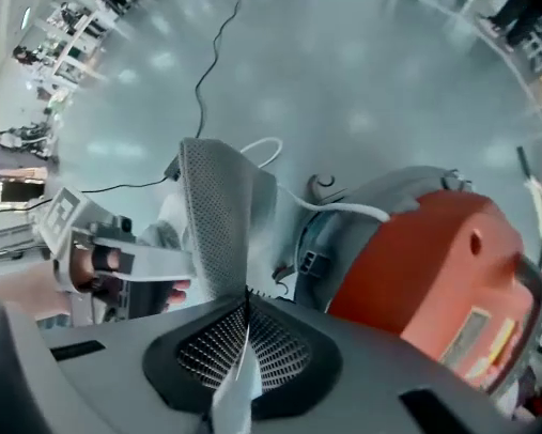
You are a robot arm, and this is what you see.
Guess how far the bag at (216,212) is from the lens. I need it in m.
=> 0.099 m.
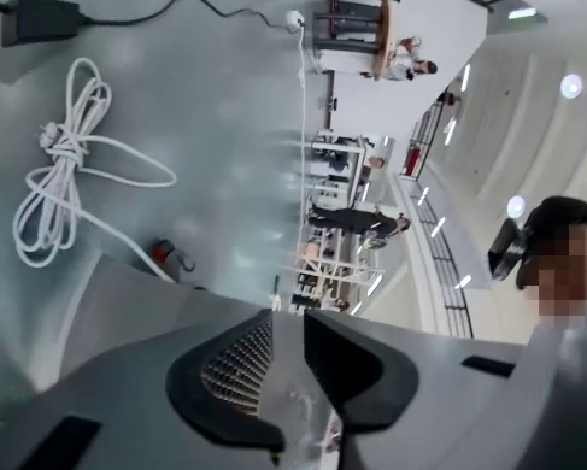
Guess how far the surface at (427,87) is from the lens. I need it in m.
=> 2.740 m.
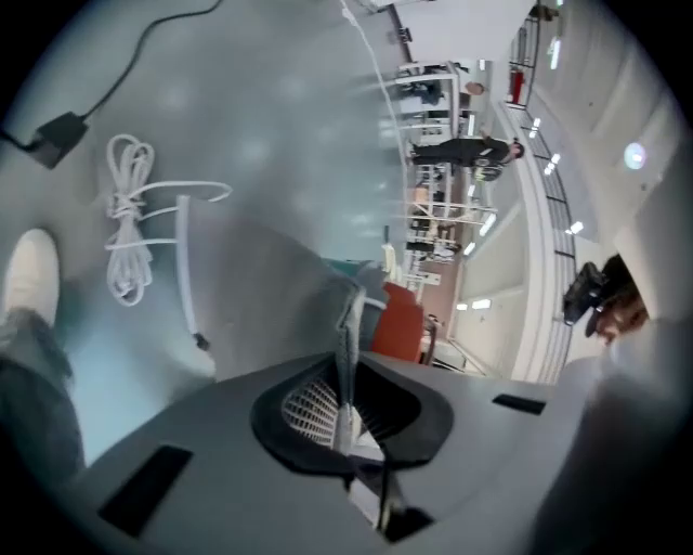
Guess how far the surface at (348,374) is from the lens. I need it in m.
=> 0.089 m.
